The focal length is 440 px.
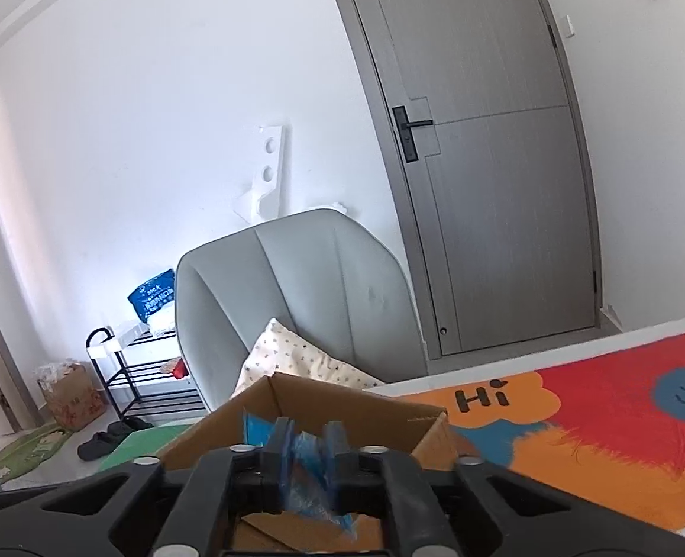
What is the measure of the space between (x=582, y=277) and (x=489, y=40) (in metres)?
1.11

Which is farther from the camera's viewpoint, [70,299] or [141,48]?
[70,299]

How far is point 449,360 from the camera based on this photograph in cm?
195.6

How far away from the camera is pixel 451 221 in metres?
1.82

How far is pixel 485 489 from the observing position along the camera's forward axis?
76 mm

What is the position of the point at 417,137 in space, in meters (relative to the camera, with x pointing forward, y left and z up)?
(1.733, -0.311, 0.577)

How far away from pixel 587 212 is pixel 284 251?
1466 millimetres

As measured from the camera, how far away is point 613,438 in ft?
0.98

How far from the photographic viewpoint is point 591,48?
1278mm

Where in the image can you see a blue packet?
(312, 475)

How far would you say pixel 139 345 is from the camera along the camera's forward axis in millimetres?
2067

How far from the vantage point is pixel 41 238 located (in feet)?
6.78

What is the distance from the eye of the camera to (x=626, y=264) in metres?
1.49

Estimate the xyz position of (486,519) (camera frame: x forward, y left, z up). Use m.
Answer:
(0.066, -0.026, -0.041)

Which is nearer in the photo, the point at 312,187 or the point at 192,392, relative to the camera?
the point at 312,187

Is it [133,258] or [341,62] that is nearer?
[341,62]

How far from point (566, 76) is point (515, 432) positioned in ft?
5.77

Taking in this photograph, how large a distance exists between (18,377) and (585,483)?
9.585ft
